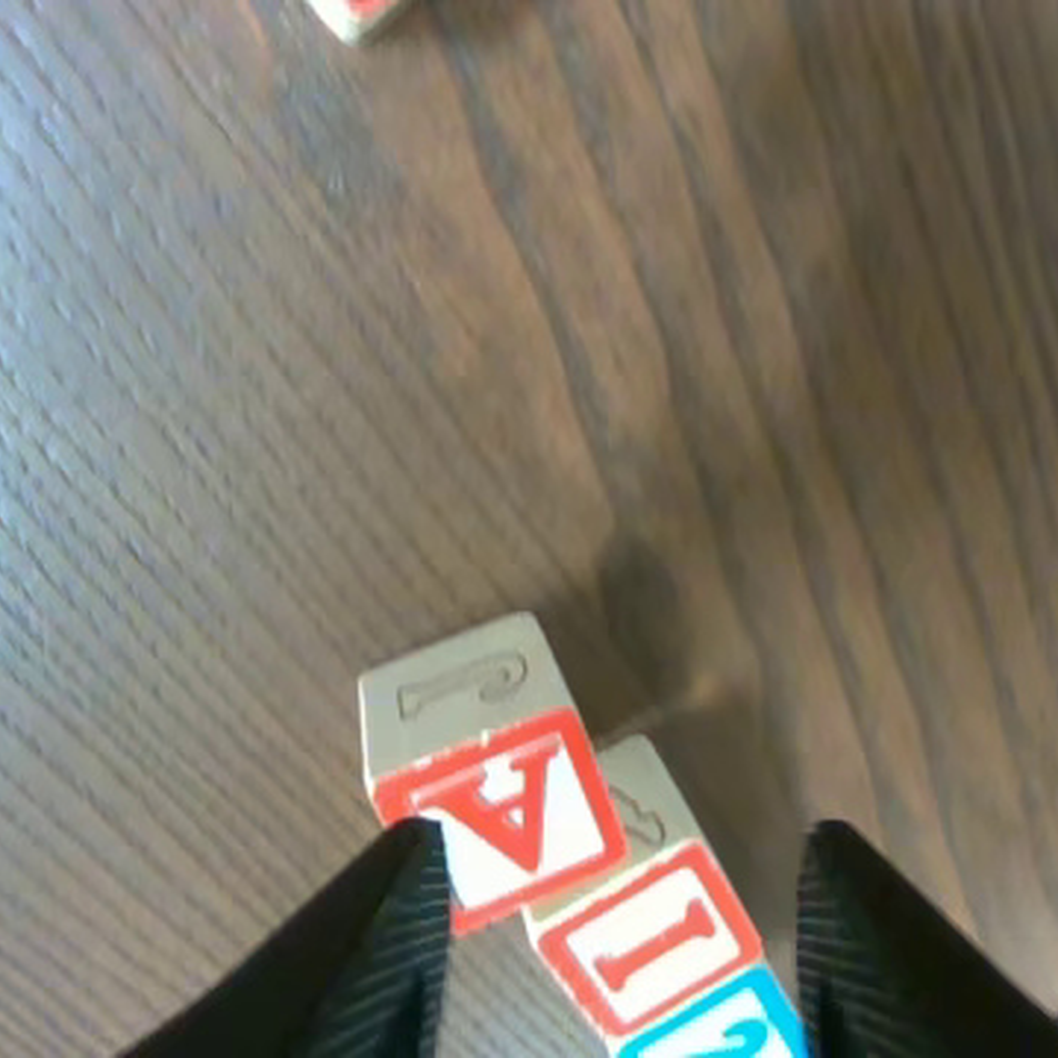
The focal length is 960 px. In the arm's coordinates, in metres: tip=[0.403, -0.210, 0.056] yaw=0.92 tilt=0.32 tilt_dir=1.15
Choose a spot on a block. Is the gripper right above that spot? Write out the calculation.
Block: pixel (474, 745)
Going straight down, the gripper lands at: (484, 597)
Offset right in the picture ≈ -0.008 m
Offset up in the picture ≈ -0.008 m
Picture right, in the arm's axes = (cos(yaw), sin(yaw)) = (cos(0.92), sin(0.92)) = (0.606, 0.796)
Picture up, in the arm's axes = (-sin(yaw), cos(yaw)) = (-0.796, 0.606)
Move = offset right · picture right + offset up · picture up = -0.008 · (0.606, 0.796) + (-0.008) · (-0.796, 0.606) = (0.002, -0.011) m
Target = tip + move = (0.403, -0.210) + (0.002, -0.011) = (0.405, -0.221) m
Length of the move = √(0.002² + (-0.011)²) = 0.011 m
Lined up (within 0.02 m)? 0.011 < 0.02, so yes
